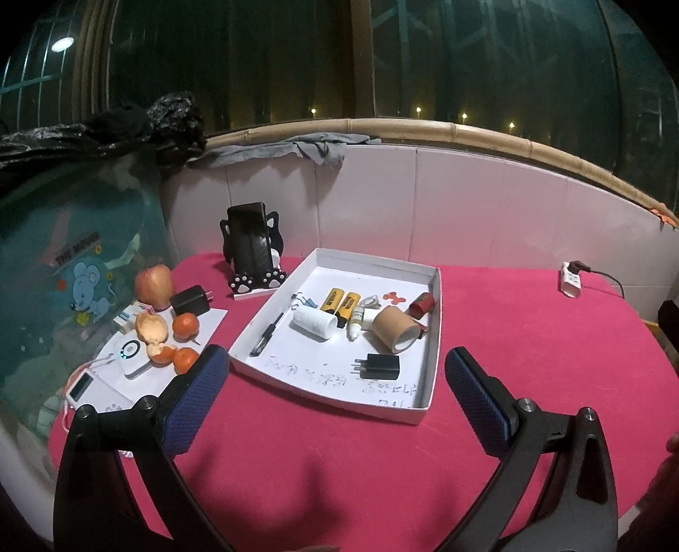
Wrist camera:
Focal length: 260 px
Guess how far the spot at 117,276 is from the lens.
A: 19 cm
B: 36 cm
B
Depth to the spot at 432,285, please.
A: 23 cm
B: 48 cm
B
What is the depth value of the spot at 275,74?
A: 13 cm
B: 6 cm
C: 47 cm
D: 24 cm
C
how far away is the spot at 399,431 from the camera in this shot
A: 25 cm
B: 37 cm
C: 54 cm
A
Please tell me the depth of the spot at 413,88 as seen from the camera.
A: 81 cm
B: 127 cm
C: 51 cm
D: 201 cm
C
